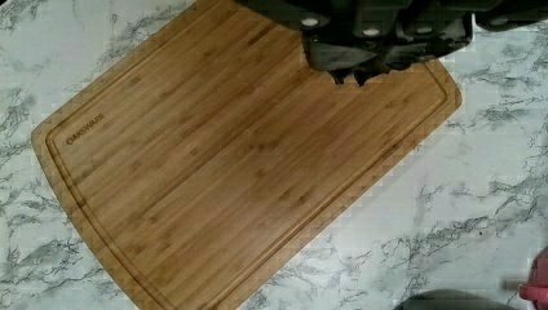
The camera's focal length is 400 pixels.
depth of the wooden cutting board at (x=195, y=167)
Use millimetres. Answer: around 433 millimeters
